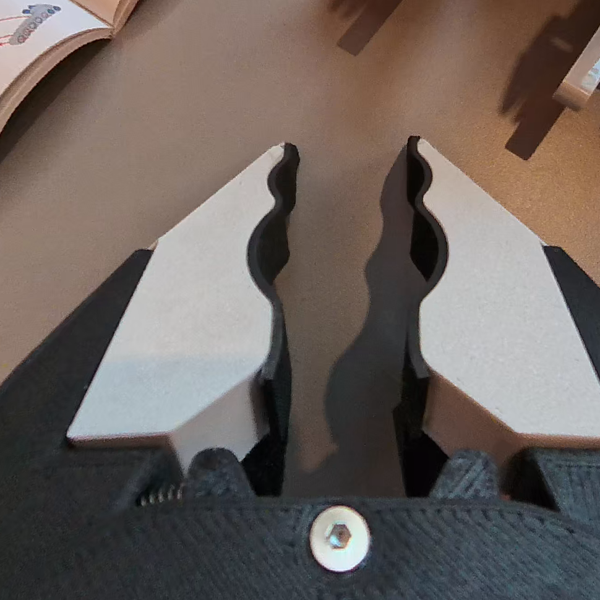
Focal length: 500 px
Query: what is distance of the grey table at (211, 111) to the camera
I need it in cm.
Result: 15.6 cm
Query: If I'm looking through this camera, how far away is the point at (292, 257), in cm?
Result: 15.0 cm
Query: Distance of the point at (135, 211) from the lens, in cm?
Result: 15.8 cm
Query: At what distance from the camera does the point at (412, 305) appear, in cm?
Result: 14.4 cm
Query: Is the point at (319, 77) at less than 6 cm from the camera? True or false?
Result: false
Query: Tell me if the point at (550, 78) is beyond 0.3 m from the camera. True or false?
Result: false
